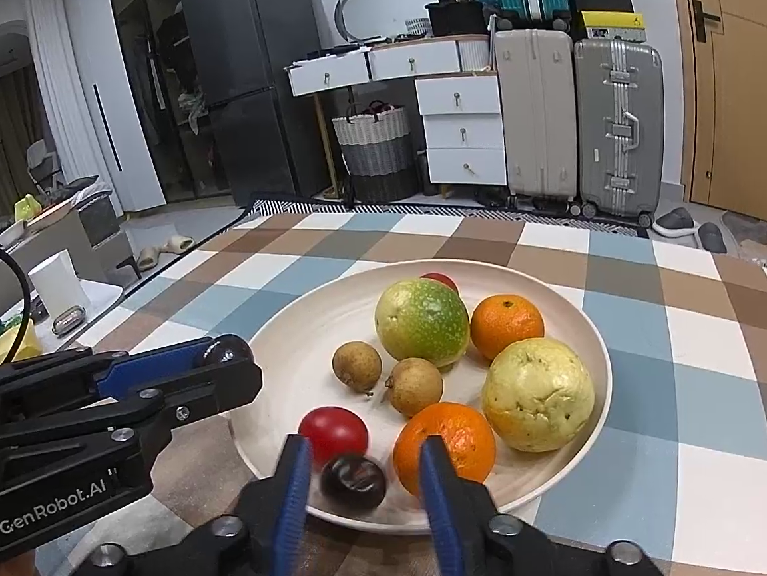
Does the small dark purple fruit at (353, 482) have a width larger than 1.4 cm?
Yes.
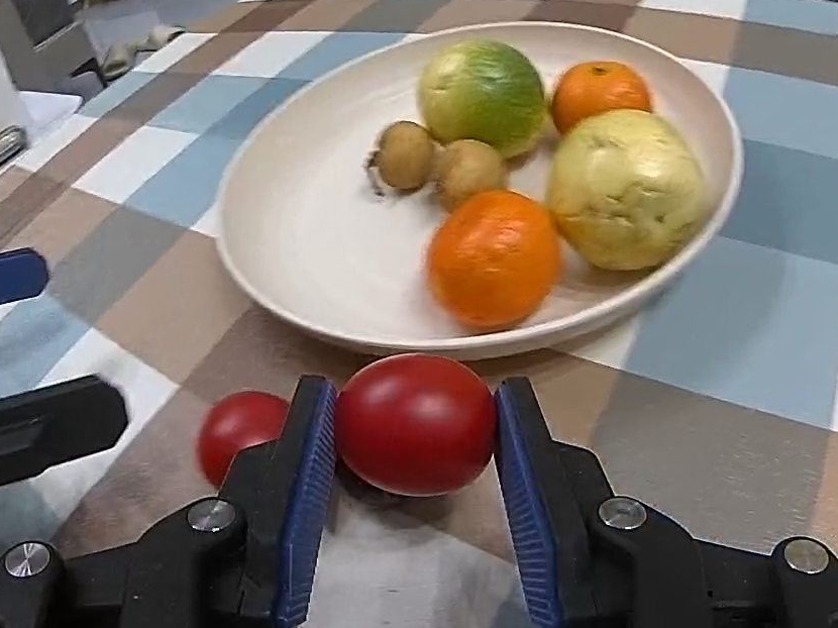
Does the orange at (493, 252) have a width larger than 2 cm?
Yes.
